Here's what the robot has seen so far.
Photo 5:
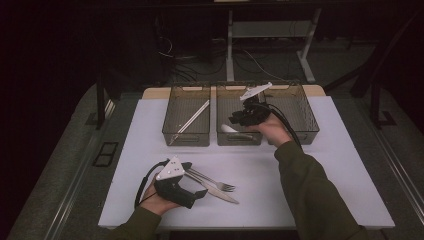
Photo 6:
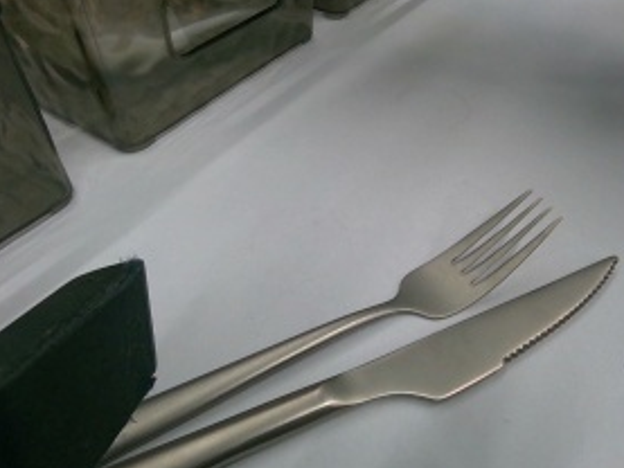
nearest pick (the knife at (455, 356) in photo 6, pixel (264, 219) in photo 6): knife at (455, 356) in photo 6
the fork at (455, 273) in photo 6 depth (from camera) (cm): 18.6
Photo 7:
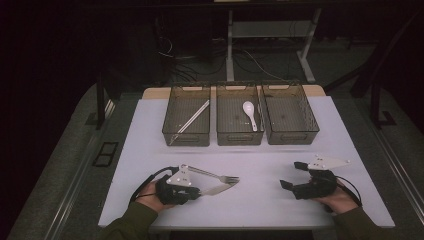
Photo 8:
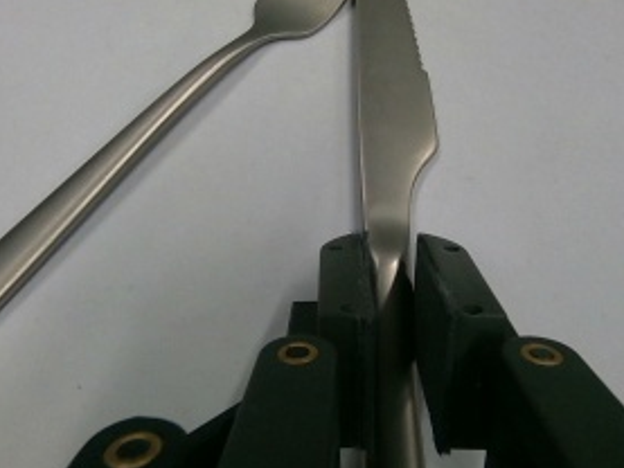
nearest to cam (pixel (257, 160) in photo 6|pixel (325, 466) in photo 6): pixel (325, 466) in photo 6
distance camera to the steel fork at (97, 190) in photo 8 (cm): 12.9
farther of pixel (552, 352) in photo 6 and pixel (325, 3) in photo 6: pixel (325, 3) in photo 6
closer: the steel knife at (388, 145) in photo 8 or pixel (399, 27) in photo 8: steel knife at (388, 145) in photo 8
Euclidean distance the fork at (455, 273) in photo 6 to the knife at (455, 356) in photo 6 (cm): 3.7
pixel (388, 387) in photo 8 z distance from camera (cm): 8.4
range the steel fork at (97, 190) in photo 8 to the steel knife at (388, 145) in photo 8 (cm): 7.4
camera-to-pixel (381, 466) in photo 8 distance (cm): 7.9
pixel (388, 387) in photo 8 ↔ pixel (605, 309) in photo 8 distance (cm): 6.2
